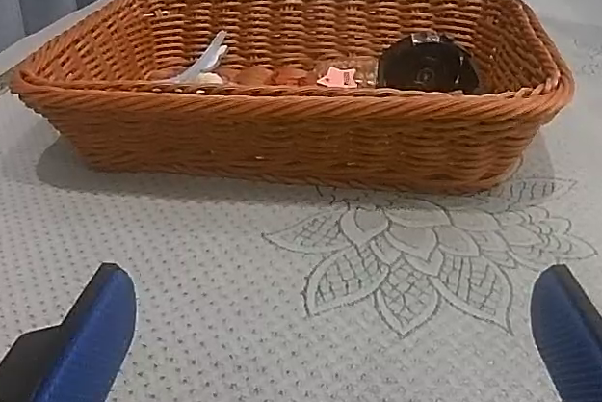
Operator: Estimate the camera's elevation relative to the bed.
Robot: Approx. 0.163m
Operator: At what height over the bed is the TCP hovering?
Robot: Approx. 0.074m
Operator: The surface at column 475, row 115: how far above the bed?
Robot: Approx. 0.059m
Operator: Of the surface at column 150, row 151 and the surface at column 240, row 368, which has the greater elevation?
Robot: The surface at column 150, row 151
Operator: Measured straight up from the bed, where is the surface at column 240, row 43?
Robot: Approx. 0.033m
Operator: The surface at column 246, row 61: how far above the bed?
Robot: Approx. 0.022m
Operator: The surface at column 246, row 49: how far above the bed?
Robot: Approx. 0.029m
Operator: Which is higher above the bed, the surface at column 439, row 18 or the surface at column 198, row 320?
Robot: The surface at column 439, row 18
